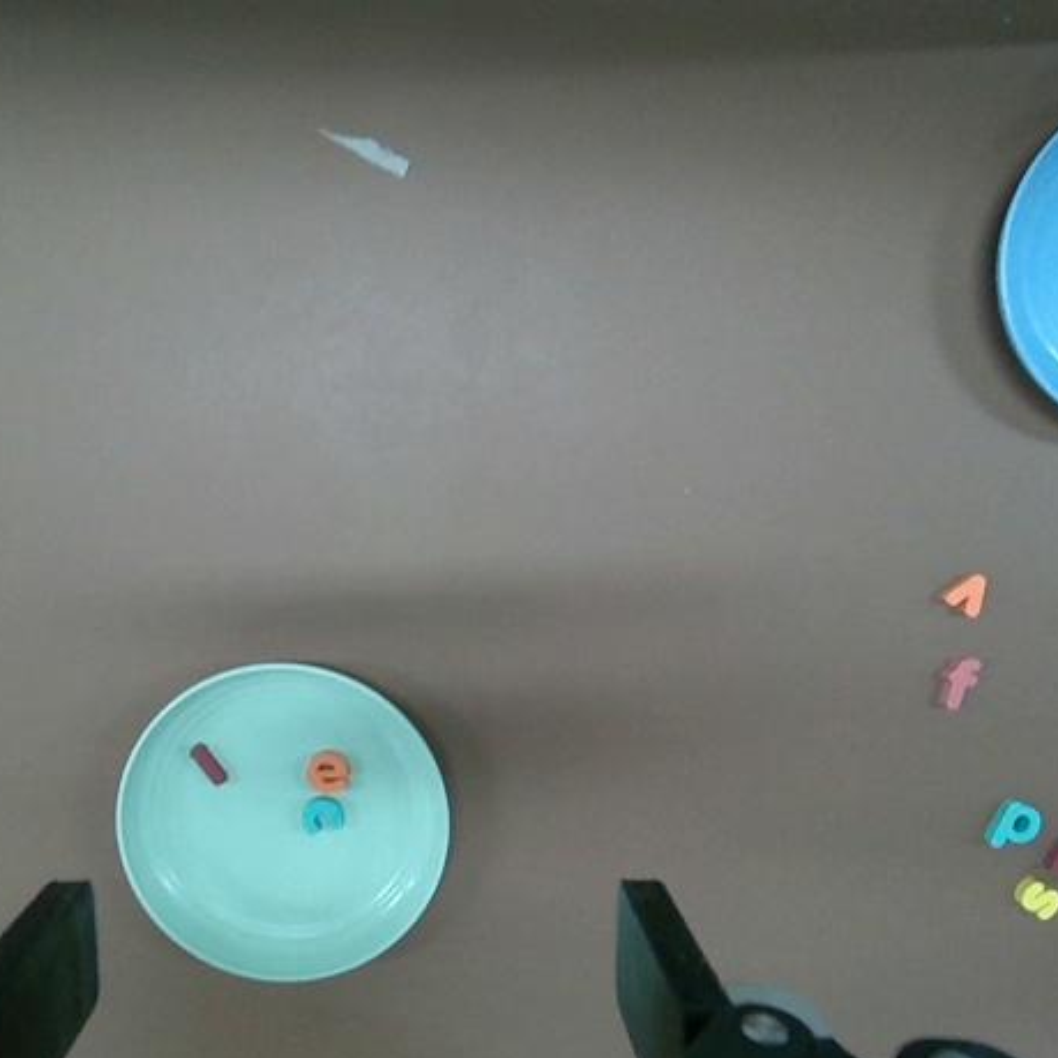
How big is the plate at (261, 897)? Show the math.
Physical span ≈ 19.7 cm
Edge pixels: (116, 822), (448, 822)
Span in pixels = 448 - 116 = 332 px
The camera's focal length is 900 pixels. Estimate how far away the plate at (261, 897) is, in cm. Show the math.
Depth = focal length · physical span / span in pixels = 900 · 19.7 / 332 = 53.4 cm
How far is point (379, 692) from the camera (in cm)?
54.4
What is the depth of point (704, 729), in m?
0.547
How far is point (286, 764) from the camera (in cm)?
54.4
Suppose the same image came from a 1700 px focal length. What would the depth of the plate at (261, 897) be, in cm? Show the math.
Depth = focal length · physical span / span in pixels = 1700 · 19.7 / 332 = 100.9 cm
